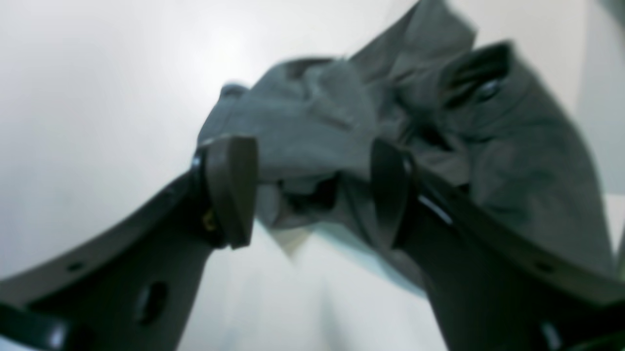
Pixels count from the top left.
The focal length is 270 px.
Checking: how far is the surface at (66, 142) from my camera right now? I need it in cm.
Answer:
24.9cm.
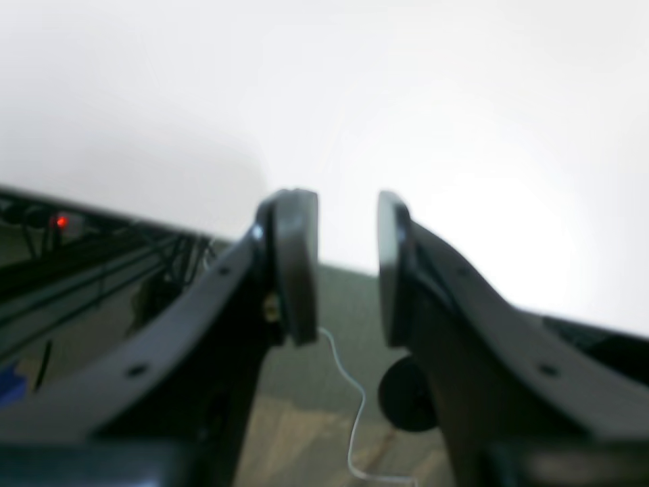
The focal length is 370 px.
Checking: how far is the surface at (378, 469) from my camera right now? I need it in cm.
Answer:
99.9cm.
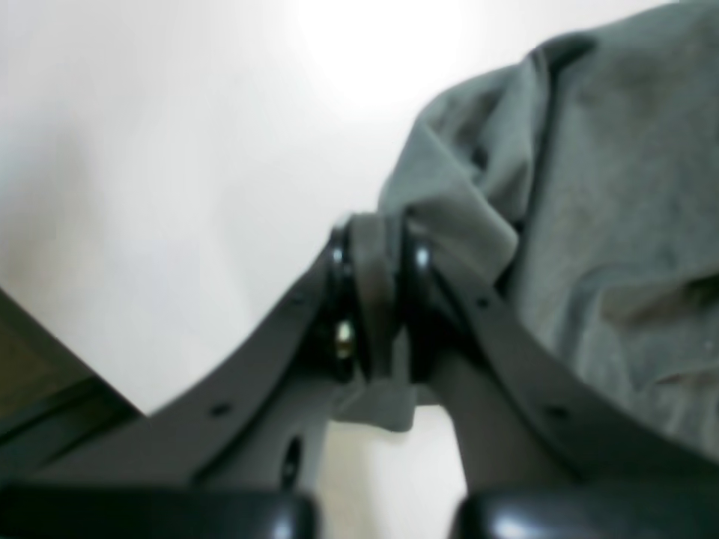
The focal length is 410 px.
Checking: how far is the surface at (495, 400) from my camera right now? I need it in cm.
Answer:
6.4cm.
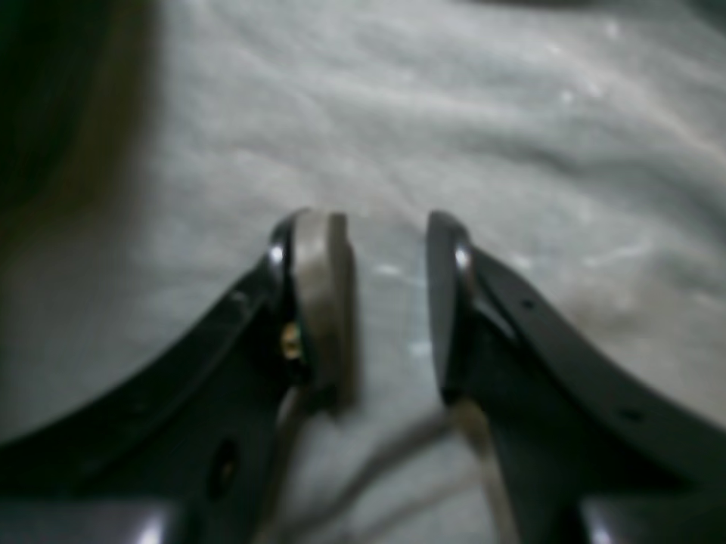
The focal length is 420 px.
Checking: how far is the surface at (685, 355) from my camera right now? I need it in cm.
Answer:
12.3cm.
